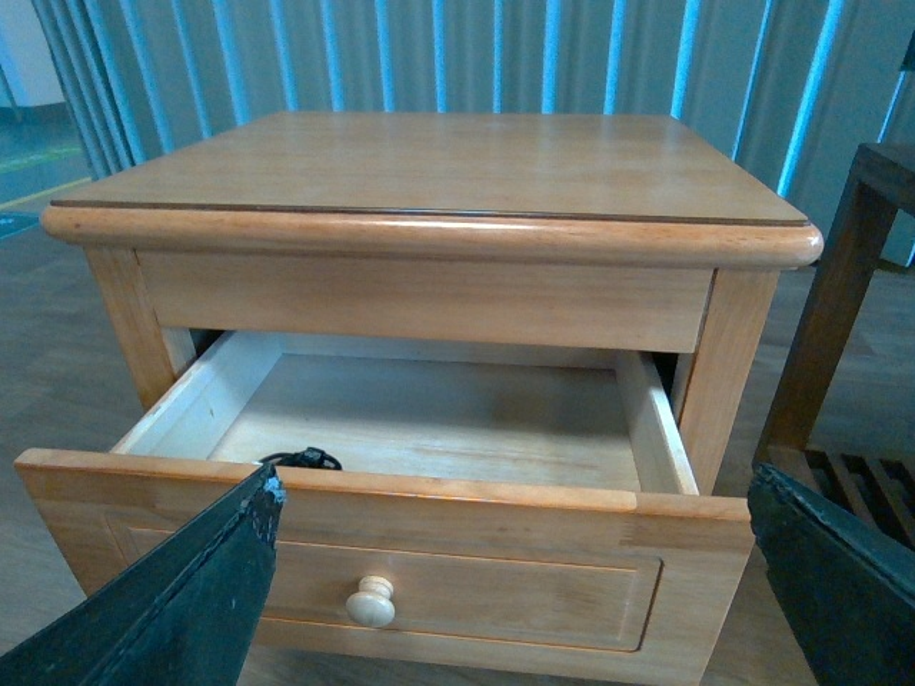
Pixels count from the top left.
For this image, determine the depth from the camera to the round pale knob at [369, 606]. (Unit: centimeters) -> About 28.6 cm
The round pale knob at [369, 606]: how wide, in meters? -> About 0.021 m
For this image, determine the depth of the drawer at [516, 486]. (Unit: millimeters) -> About 270 mm
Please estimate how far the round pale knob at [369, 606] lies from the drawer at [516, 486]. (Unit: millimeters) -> About 99 mm
